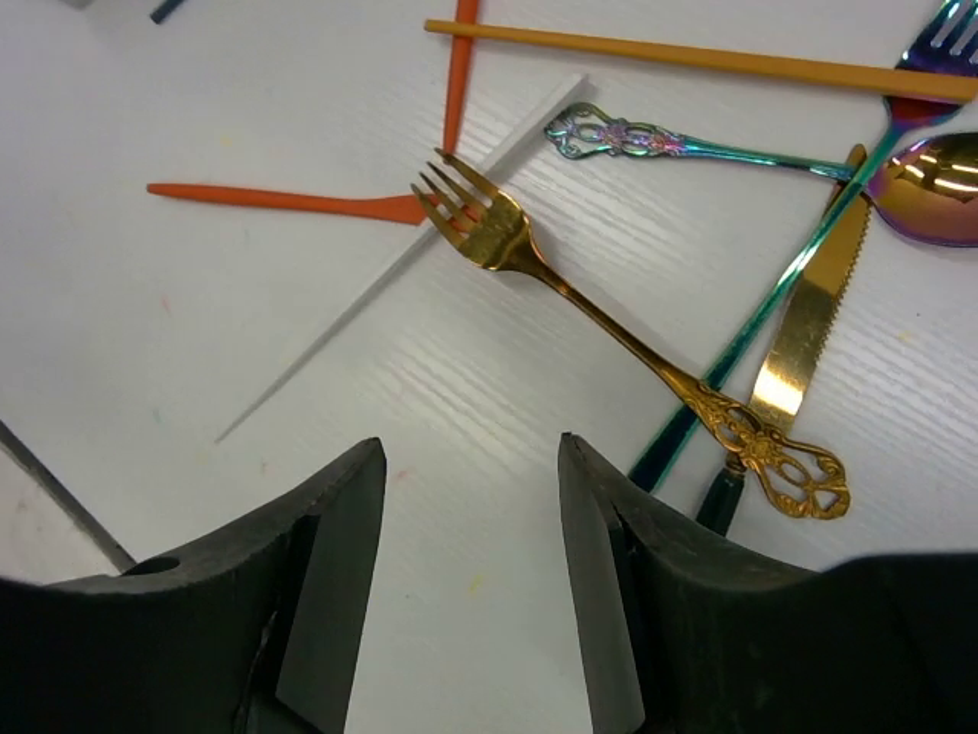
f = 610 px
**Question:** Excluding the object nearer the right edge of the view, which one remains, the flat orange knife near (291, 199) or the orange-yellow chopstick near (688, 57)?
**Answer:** the flat orange knife

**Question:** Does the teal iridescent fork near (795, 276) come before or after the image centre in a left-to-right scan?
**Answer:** after

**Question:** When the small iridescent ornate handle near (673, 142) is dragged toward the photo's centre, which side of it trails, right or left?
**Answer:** right

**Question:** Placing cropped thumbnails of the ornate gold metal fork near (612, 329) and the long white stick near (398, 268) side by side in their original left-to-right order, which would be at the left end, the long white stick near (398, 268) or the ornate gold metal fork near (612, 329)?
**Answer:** the long white stick

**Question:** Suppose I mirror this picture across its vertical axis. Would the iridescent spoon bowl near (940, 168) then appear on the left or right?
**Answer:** left

